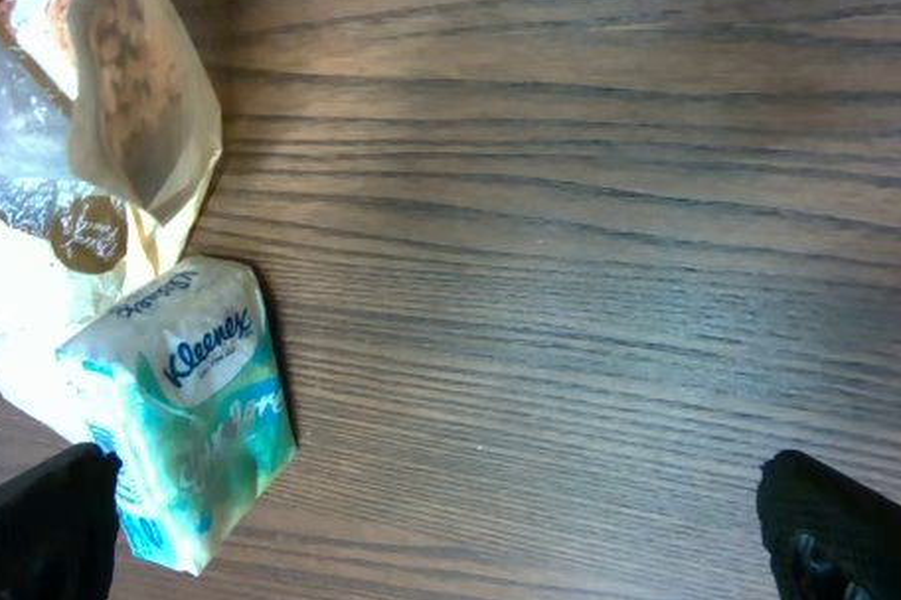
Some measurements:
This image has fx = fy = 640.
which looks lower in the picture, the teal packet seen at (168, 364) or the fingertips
the fingertips

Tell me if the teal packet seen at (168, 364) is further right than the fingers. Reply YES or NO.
NO

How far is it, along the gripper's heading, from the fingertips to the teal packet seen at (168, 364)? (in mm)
57 mm

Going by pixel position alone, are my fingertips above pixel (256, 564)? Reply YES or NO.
YES

